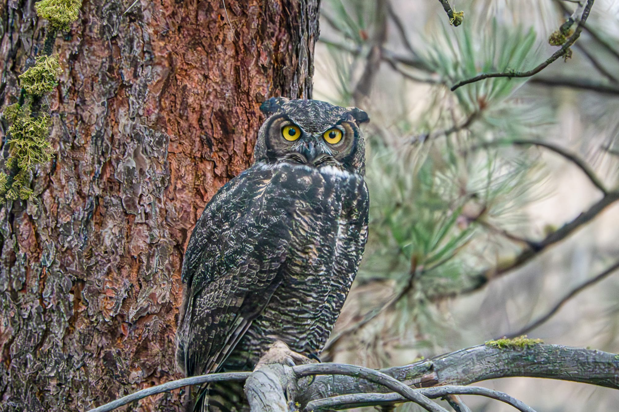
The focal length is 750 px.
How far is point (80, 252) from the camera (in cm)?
126.1
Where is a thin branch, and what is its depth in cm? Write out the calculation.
Position in the image: (170, 388)
Opposite edges: (88, 411), (250, 371)
Span in the image = sqrt((250 - 88)**2 + (411 - 371)**2) = 167 px
Real span ~ 20.9 cm
Distance = focal length * real span / span in the image = 750 * 20.9 / 167 = 93.9 cm
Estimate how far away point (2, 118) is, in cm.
127.5
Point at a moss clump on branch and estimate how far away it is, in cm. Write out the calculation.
Position in the image: (29, 139)
Opposite edges: (26, 111), (30, 166)
Span in the image = sqrt((30 - 26)**2 + (166 - 111)**2) = 55 px
Real span ~ 9.3 cm
Distance = focal length * real span / span in the image = 750 * 9.3 / 55 = 126.8 cm
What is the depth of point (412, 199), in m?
1.796
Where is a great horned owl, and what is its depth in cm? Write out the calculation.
Position in the image: (278, 241)
Opposite edges: (213, 407), (339, 108)
Span in the image = sqrt((339 - 213)**2 + (407 - 108)**2) = 324 px
Real span ~ 50.1 cm
Distance = focal length * real span / span in the image = 750 * 50.1 / 324 = 116.0 cm
